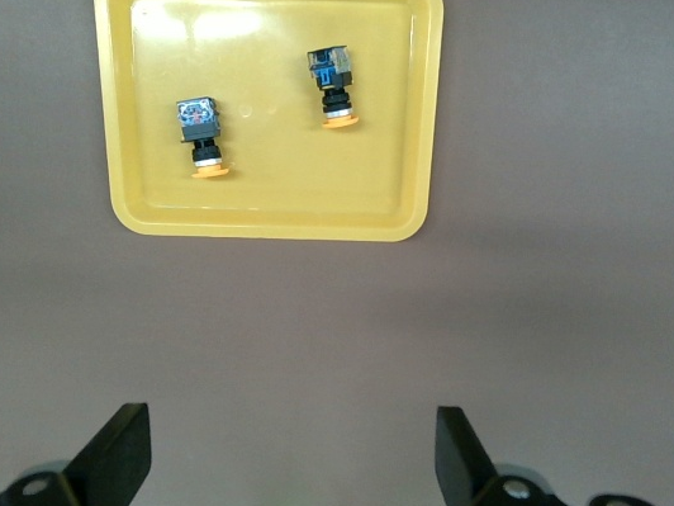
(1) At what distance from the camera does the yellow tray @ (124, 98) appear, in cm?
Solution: 49.2 cm
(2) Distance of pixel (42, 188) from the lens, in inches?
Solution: 20.8 in
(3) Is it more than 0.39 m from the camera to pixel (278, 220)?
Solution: Yep
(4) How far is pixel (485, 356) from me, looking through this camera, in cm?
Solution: 59.2 cm
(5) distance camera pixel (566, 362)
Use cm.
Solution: 59.6 cm
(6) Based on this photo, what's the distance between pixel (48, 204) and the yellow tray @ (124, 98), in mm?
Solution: 153 mm
